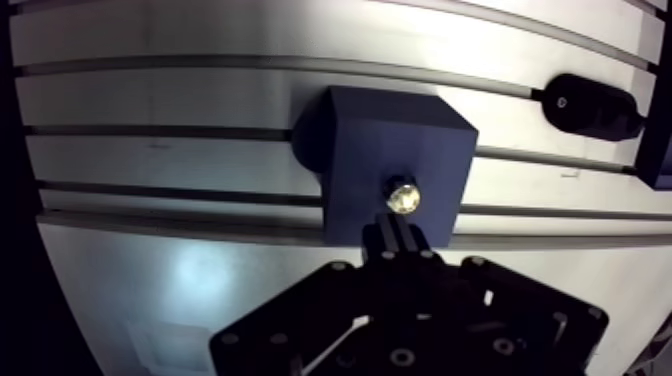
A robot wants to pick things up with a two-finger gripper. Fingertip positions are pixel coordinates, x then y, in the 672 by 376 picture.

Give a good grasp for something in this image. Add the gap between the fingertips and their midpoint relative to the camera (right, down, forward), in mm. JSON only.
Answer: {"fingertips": [[584, 147], [603, 76]], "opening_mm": 61, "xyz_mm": [213, -62, 239]}

